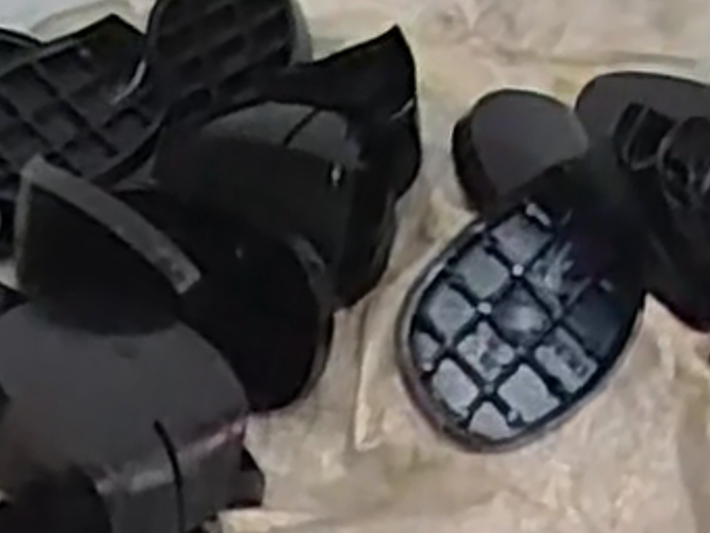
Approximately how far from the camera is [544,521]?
563 millimetres

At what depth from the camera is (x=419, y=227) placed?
0.69 meters

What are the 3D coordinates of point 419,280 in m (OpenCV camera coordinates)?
(0.028, 0.006, 0.653)

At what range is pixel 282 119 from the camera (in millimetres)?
684

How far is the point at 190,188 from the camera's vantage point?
0.68 metres

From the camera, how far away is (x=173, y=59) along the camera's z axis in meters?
0.79

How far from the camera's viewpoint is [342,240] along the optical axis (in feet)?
2.21

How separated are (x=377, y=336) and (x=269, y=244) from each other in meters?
0.06

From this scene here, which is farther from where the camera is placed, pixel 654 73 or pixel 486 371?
pixel 654 73

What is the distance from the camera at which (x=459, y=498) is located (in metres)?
0.58

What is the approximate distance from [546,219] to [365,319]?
0.304ft

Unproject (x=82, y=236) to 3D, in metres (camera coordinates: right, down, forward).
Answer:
(-0.115, -0.013, 0.627)

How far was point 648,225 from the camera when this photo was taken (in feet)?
2.40

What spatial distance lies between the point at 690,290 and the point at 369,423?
17.5cm

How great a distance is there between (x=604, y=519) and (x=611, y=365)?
0.220 ft

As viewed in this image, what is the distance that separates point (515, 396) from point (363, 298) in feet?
0.29

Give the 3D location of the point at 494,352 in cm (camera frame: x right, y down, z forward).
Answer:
(6.1, 3.8, 66.0)

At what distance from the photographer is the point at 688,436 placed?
24.69 inches

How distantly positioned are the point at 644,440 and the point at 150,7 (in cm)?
36.3

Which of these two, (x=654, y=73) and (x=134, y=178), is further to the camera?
(x=654, y=73)
